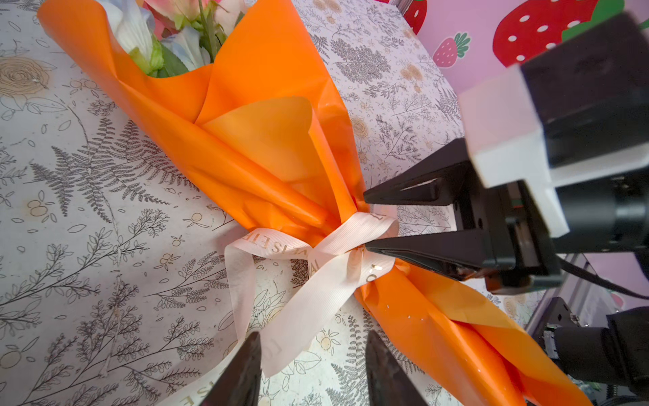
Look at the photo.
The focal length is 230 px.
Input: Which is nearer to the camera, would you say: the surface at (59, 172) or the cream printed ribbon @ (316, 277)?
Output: cream printed ribbon @ (316, 277)
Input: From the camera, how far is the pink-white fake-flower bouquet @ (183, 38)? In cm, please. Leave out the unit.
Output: 19.8
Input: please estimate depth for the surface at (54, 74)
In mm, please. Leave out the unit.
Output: 211
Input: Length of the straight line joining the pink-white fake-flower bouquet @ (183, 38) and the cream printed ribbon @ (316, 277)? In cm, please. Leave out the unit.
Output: 22.2
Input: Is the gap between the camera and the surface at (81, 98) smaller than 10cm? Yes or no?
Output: No
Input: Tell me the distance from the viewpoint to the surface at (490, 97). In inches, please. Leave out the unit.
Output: 3.3
